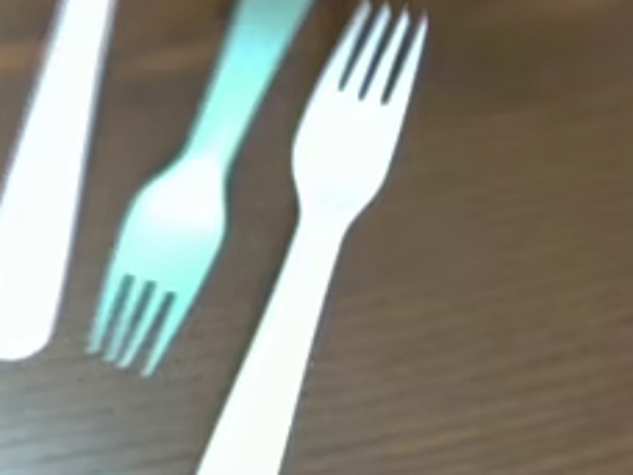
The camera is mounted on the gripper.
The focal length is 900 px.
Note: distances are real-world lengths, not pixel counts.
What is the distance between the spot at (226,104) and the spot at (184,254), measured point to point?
~4.2 centimetres.

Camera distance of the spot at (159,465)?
~24.9 centimetres.

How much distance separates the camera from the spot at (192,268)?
~24.6 centimetres.

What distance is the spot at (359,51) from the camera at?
~25.5 centimetres.

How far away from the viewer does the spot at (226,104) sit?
~24.6 centimetres.

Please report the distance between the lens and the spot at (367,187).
~25.6 centimetres.

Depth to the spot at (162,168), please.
~24.6 centimetres.

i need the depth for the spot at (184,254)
~24.5 centimetres.

